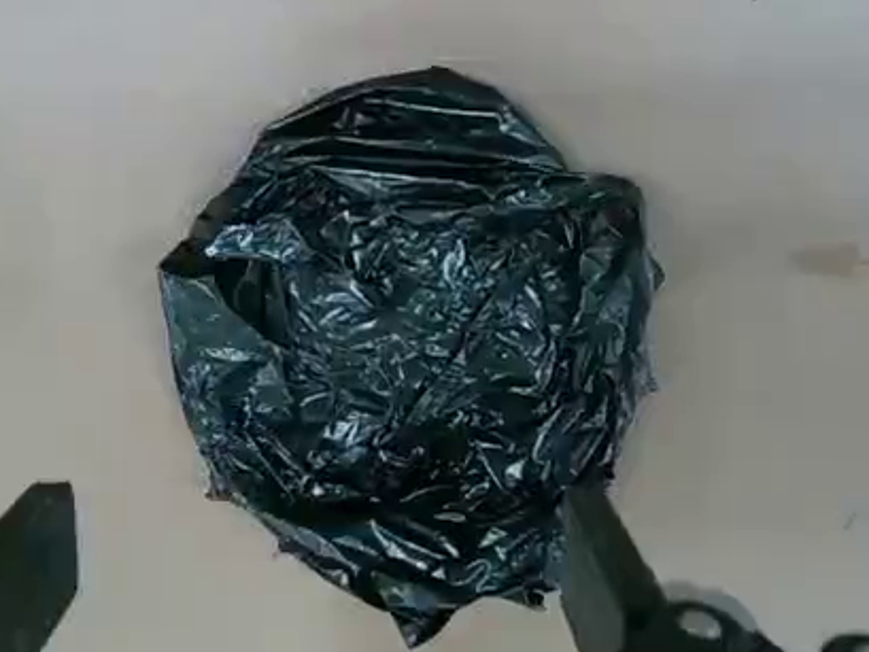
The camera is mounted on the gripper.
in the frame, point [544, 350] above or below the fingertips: above
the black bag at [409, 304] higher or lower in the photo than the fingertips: higher
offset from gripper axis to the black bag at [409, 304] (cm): right: 3.0; down: 5.2
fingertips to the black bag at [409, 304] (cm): 41.9
